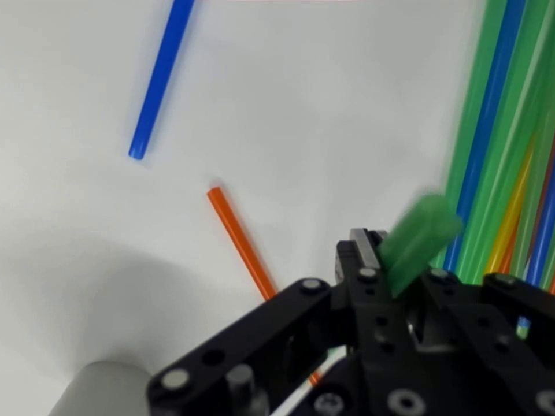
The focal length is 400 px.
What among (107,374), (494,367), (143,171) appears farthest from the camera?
(107,374)

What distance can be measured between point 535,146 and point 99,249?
9.98 inches

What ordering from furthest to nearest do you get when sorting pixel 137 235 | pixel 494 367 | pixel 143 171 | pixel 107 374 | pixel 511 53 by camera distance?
1. pixel 107 374
2. pixel 137 235
3. pixel 143 171
4. pixel 511 53
5. pixel 494 367

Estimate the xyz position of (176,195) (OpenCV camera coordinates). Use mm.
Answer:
(-57, -7, 225)

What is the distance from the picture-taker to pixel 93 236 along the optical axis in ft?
0.787

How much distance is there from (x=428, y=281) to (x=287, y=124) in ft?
0.369

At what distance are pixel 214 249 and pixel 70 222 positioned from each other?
0.274ft

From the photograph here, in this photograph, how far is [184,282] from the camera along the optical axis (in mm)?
257

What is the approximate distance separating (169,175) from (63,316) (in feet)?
0.443

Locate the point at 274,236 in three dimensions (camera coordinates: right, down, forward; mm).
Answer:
(-1, 17, 238)

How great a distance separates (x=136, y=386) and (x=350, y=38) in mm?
268

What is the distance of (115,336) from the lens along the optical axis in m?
0.282

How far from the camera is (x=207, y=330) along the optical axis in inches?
10.98

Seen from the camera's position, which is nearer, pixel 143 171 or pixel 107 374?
pixel 143 171

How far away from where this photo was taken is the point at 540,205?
22.0cm

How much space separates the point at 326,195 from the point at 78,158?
5.30 inches

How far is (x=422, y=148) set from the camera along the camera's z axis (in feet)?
0.681

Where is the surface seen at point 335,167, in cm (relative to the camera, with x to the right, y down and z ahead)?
(3.2, -2.2, 21.4)

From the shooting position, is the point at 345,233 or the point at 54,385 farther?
the point at 54,385

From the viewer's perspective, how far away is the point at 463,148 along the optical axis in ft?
0.677

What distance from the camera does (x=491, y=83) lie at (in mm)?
189

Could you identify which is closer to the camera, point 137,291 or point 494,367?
point 494,367

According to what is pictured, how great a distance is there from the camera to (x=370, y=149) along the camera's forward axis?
0.209 m
